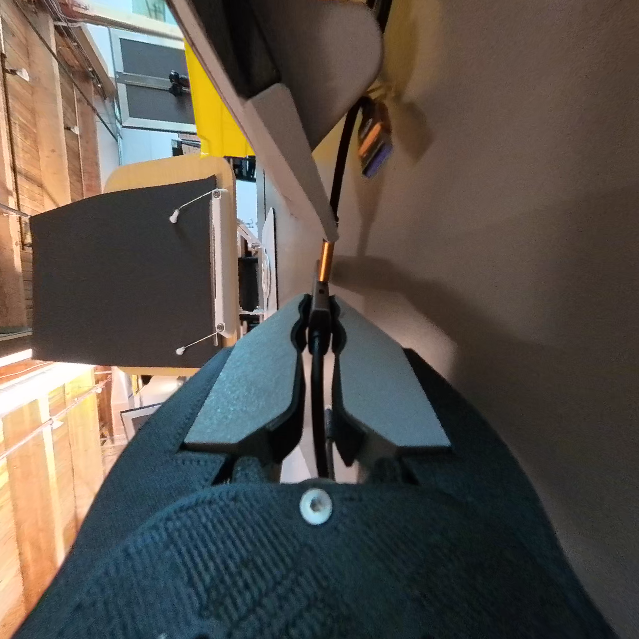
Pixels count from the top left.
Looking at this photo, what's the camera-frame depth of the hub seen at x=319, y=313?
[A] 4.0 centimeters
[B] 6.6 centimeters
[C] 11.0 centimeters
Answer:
[C] 11.0 centimeters
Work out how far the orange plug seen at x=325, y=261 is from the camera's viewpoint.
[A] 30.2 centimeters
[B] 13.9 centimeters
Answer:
[B] 13.9 centimeters
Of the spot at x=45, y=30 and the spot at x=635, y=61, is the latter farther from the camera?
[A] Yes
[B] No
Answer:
[B] No
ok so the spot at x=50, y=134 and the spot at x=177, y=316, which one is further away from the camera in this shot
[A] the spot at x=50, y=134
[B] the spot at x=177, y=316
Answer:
[A] the spot at x=50, y=134
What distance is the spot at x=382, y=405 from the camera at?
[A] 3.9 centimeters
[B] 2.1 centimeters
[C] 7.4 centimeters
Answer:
[C] 7.4 centimeters
